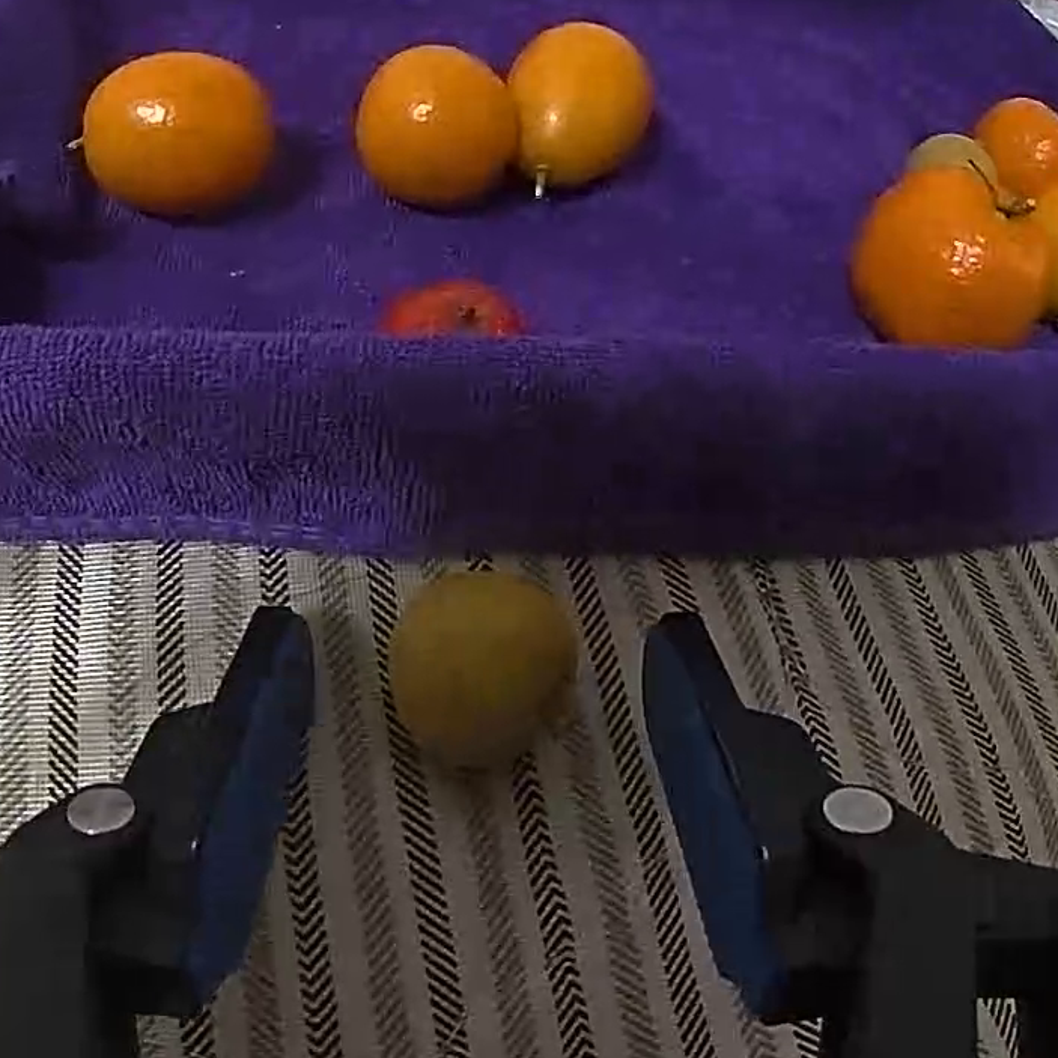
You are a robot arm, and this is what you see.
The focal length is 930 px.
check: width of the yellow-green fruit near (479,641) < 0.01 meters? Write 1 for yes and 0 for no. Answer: 0
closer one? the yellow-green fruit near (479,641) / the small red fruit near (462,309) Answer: yellow-green fruit
